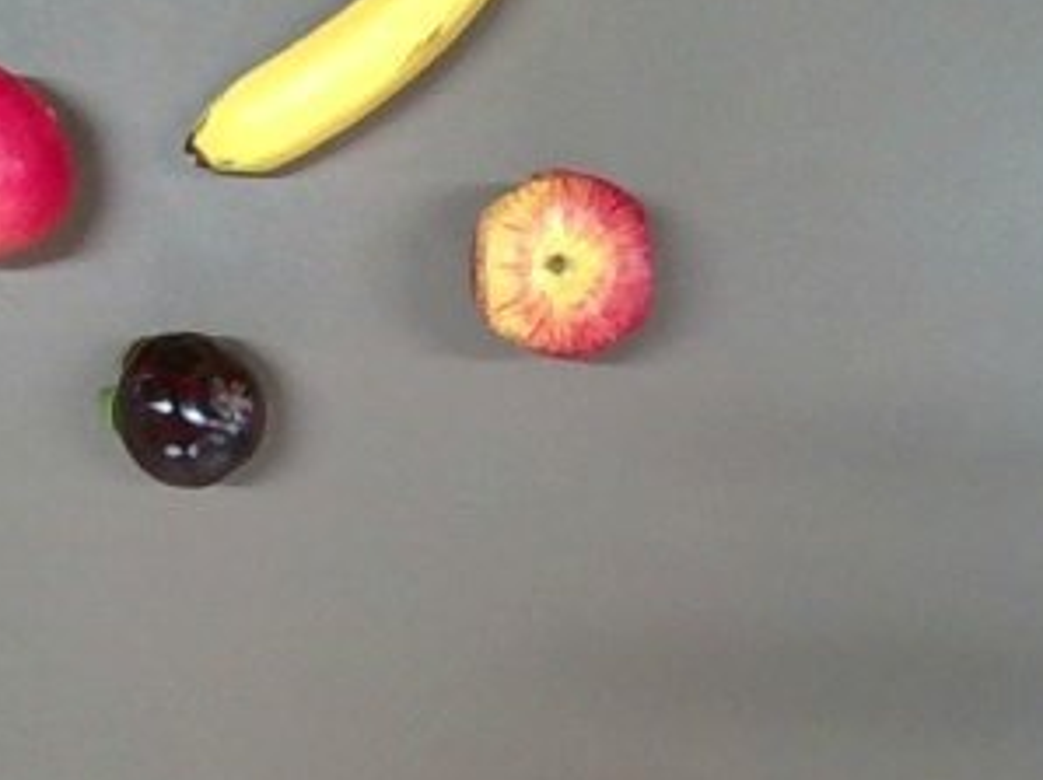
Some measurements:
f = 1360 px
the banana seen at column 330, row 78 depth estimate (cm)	51
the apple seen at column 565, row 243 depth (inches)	19
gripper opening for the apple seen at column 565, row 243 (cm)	6
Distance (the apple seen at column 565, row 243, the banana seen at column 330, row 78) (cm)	11
